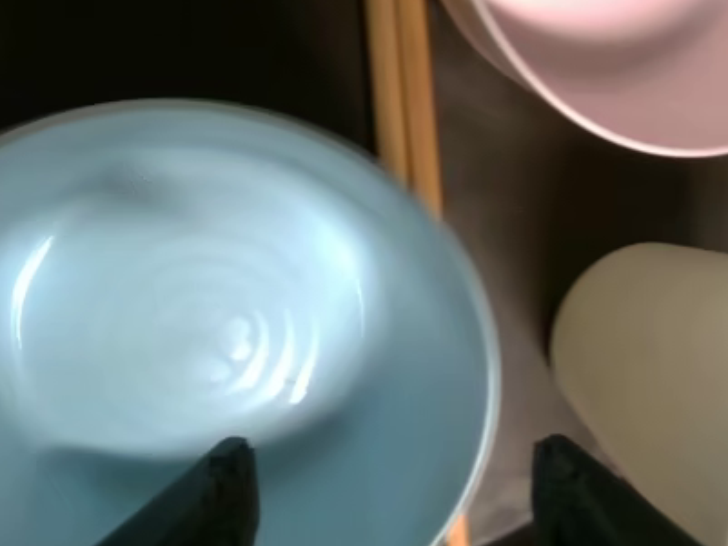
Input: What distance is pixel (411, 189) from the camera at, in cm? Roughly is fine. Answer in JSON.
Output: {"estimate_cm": 15}
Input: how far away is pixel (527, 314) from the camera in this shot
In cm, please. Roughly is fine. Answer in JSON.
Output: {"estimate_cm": 17}
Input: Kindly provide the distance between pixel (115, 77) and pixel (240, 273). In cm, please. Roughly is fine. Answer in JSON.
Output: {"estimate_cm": 5}
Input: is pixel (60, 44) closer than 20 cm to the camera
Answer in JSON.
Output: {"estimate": true}
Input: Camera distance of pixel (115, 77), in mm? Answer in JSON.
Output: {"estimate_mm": 133}
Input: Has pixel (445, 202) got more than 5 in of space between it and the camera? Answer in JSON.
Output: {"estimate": true}
